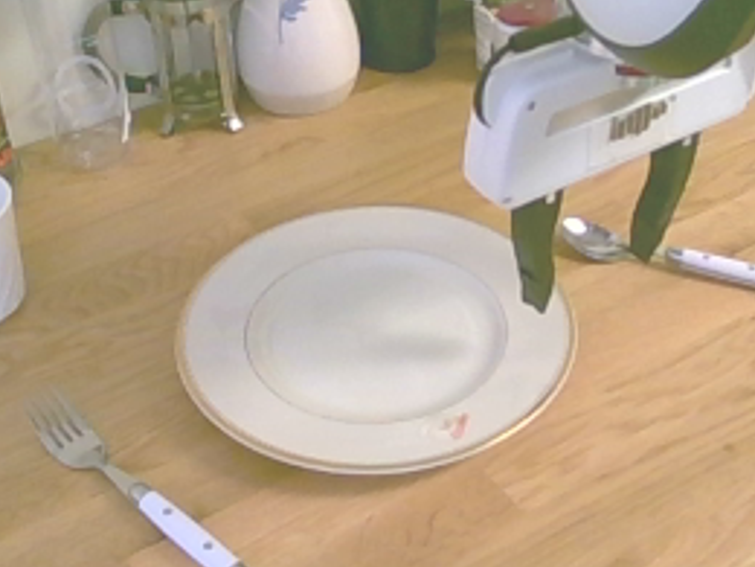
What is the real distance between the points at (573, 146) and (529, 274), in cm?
10.3
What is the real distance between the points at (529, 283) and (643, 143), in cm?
11.0
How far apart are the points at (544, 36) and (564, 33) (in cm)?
1.3
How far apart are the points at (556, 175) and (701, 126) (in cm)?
11.0
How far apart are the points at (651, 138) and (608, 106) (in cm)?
4.6
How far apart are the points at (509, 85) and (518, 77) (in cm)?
0.7
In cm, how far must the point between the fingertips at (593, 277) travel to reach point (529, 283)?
5.3
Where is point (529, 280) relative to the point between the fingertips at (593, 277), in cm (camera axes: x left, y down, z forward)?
4.4, 0.1, -3.1
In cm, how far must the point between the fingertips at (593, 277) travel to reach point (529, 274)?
5.7
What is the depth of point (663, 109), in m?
0.643
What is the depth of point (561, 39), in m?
0.586
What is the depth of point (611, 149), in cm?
63.6
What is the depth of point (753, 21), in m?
0.427
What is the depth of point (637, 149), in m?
0.649
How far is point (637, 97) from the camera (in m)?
0.629
